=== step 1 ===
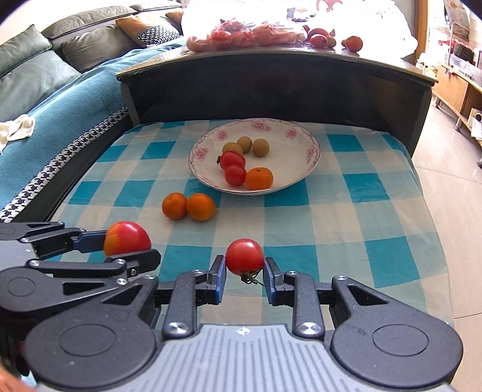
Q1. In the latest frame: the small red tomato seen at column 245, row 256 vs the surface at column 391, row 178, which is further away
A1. the surface at column 391, row 178

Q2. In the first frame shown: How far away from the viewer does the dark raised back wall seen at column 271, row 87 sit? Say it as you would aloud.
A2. thirty-six centimetres

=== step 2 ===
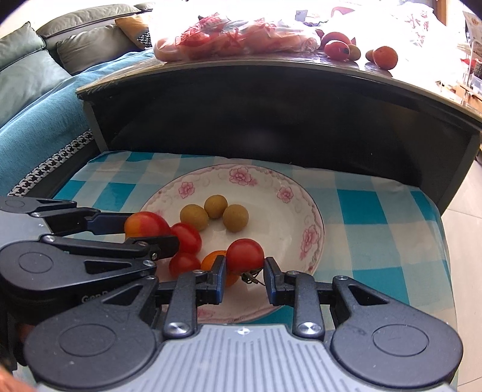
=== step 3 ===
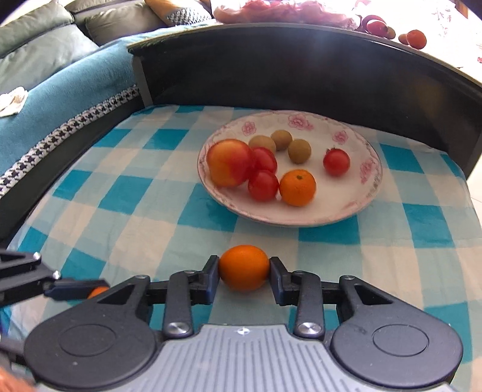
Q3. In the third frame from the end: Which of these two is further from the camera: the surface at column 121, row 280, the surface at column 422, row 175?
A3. the surface at column 422, row 175

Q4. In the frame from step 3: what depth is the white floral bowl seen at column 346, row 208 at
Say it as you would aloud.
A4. sixteen centimetres

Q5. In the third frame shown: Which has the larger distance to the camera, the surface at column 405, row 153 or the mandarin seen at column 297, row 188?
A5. the surface at column 405, row 153

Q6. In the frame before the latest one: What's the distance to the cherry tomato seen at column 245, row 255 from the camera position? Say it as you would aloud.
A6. fourteen centimetres

